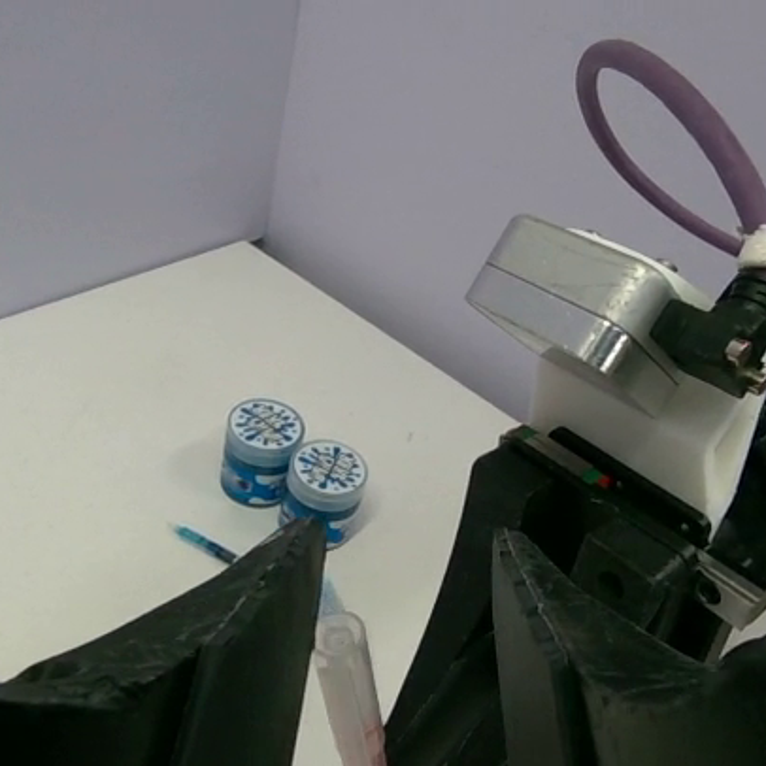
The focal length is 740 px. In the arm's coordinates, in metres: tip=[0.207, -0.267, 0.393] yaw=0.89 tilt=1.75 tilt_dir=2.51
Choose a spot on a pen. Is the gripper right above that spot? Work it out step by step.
Pen: pixel (342, 642)
Going straight down, the gripper lands: below the image
Offset right in the image ≈ -0.007 m
Offset up in the image ≈ -0.016 m (measured in the arm's xy plane; from this camera angle, the point appears above the landing spot)
Image right, in the arm's axes = (cos(yaw), sin(yaw)) = (cos(0.89), sin(0.89)) = (0.629, 0.777)
Image up, in the arm's axes = (-sin(yaw), cos(yaw)) = (-0.777, 0.629)
Move = offset right × image right + offset up × image up = -0.007 × (0.629, 0.777) + (-0.016) × (-0.777, 0.629) = (0.008, -0.016) m
Goal = tip + move = (0.207, -0.267) + (0.008, -0.016) = (0.215, -0.283) m
Distance to move = √(0.008² + (-0.016)²) = 0.018 m
Lined up (within 0.02 m)? 0.018 < 0.02, so yes
